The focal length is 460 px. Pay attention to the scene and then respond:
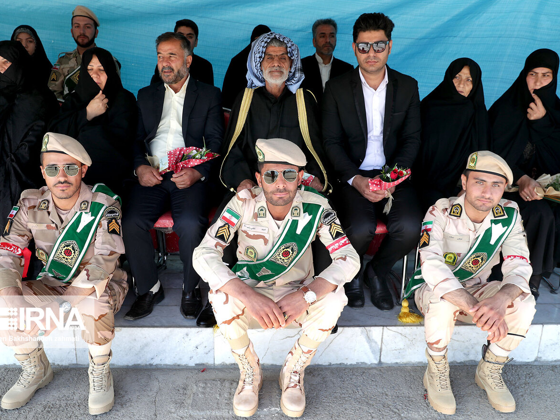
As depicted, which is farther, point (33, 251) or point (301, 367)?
point (33, 251)

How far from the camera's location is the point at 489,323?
234 cm

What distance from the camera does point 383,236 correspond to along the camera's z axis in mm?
3658

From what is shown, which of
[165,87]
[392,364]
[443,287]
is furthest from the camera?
[165,87]

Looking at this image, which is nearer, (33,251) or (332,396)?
(332,396)

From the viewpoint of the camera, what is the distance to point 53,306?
2574mm

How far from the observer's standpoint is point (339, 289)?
7.93 feet

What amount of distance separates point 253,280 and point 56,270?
116cm

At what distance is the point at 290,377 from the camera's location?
2.50 metres

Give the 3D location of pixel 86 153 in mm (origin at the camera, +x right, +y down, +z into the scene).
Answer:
(-1119, -325, 2662)

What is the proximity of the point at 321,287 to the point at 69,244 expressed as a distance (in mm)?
1479

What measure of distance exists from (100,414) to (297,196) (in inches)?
62.6

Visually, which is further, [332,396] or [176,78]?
[176,78]

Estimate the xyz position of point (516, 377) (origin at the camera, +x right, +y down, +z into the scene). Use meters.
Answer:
(1.44, 1.02, 2.82)

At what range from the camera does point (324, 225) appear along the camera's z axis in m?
2.64

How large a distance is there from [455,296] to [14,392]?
2403mm

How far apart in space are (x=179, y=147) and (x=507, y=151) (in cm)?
248

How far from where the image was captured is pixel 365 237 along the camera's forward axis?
3.02 meters

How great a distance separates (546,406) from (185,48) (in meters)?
3.24

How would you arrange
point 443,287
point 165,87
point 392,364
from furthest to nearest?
point 165,87, point 392,364, point 443,287

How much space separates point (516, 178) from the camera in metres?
3.37

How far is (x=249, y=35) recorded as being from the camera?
4.48 meters

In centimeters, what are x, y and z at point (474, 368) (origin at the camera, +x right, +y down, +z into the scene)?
(122, 99, 291)
